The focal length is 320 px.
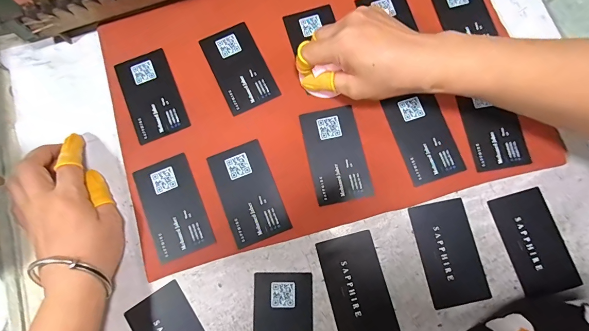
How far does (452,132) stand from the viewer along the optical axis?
0.297 meters

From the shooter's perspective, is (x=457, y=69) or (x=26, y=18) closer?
(x=457, y=69)

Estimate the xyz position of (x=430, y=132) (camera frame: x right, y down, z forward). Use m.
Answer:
(0.124, -0.030, 0.297)

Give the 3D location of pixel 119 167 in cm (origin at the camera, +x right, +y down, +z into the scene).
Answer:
(-16.3, 0.2, 30.1)

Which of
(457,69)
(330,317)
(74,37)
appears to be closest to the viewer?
(457,69)

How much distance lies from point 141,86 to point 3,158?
0.474ft

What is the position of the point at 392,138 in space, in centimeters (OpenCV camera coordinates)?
(8.9, -2.5, 29.5)

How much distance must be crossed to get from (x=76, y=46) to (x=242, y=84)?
18.0 cm

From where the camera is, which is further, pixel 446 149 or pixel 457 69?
pixel 446 149

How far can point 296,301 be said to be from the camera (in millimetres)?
277

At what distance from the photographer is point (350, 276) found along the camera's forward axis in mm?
280

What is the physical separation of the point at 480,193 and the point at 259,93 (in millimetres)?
223

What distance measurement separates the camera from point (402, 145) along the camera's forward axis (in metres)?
0.294

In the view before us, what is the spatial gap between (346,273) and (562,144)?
0.764 ft

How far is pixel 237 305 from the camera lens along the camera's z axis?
0.911 feet

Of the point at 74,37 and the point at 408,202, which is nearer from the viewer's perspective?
the point at 408,202

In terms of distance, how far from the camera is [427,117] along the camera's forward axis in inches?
11.79

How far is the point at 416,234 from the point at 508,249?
8.0 cm

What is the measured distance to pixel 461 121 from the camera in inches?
11.73

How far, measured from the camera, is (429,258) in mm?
283

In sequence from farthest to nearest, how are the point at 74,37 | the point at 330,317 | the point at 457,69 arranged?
the point at 74,37 → the point at 330,317 → the point at 457,69

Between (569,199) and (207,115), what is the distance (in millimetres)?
338

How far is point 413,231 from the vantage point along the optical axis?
0.287m
